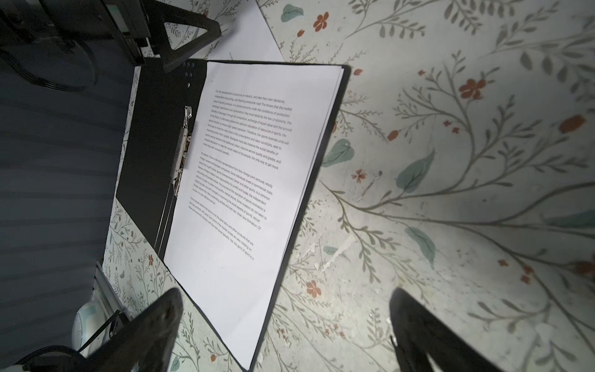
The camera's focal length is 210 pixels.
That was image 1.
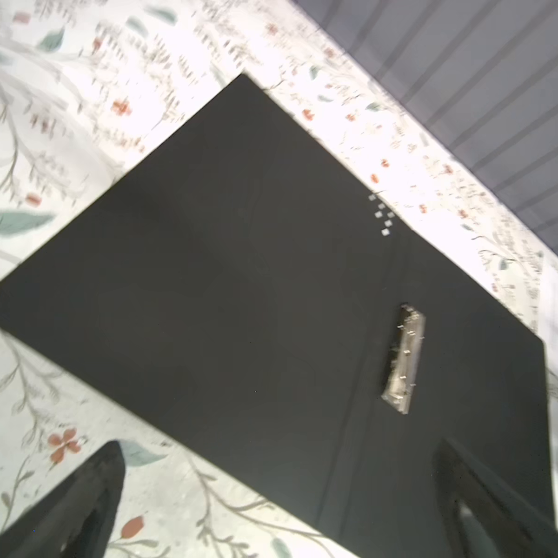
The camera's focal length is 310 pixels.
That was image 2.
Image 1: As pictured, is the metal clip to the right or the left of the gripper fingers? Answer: left
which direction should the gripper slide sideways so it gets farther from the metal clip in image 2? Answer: left
